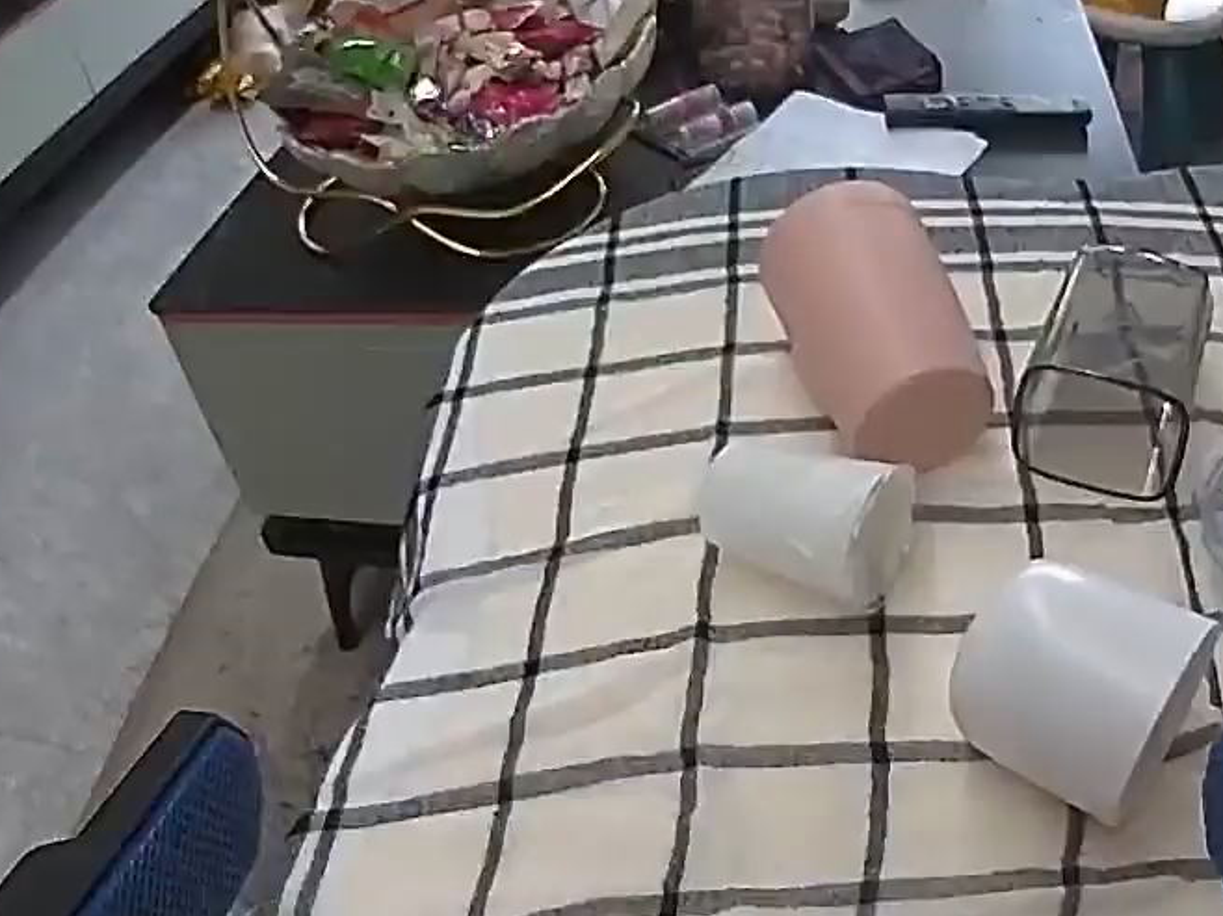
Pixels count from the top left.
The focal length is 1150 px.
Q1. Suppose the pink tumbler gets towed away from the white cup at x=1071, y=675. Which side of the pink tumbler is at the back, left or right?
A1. right

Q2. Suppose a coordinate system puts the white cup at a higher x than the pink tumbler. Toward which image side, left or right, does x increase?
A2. right

